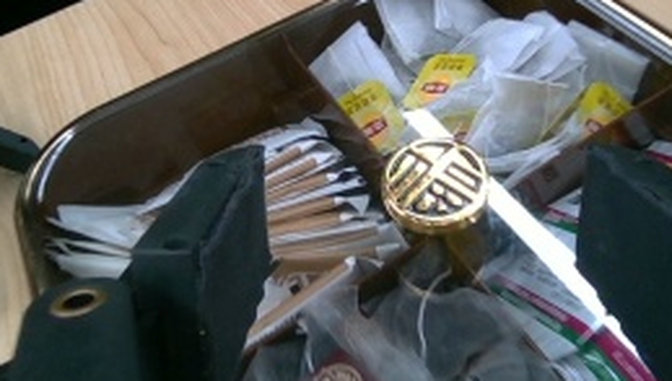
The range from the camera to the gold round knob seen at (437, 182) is 0.167 meters.
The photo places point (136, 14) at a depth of 0.384 meters.
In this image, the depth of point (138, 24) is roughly 0.376 meters.
